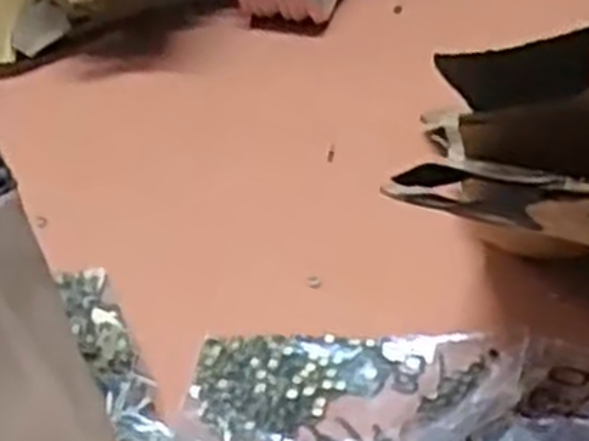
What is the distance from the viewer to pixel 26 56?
2.395ft

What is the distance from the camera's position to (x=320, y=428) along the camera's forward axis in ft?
1.364

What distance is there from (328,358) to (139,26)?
14.60 inches

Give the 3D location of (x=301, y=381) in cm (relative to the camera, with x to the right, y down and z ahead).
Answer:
(0.3, 6.7, 43.8)

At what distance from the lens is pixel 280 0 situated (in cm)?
71.3

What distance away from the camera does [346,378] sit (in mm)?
439

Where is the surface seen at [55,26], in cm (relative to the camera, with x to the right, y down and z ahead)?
(-16.0, -13.1, 74.0)

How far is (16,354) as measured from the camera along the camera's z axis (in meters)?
0.337

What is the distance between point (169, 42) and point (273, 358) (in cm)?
35.1

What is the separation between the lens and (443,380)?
42.8 cm

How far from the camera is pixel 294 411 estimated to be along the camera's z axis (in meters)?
0.424

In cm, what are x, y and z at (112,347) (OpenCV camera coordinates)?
(-7.9, 5.6, 46.9)

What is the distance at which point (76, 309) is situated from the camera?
48.5cm

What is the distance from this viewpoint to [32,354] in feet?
1.108
